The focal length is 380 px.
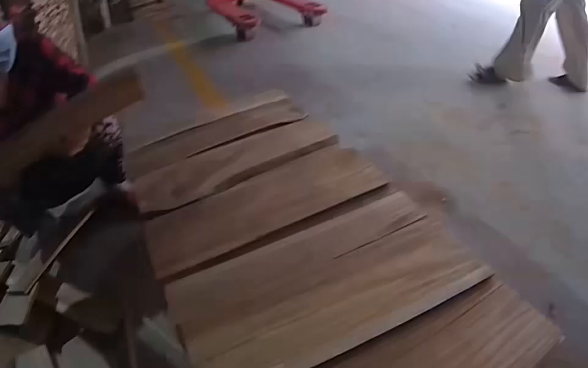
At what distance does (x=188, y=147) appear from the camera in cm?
88.5

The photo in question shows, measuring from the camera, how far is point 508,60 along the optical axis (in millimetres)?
1564

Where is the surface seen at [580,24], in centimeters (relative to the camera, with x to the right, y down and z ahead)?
(140.5, -83.3, 138.1)

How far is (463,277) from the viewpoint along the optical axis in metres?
0.562

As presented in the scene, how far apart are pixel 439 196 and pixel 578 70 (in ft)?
4.222

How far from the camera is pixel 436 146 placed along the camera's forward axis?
51.54 inches

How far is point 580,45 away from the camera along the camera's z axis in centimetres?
145.2

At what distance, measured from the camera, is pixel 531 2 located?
4.326ft

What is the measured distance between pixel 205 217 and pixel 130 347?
40.1cm

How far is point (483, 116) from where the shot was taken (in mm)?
1433

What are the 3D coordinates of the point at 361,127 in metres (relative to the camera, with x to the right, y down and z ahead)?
(0.259, -0.220, 1.433)

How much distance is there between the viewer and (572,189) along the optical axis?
0.978 m

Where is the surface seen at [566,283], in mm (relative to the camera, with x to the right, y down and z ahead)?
(656, 266, 736)

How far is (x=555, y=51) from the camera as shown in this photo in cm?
155.3
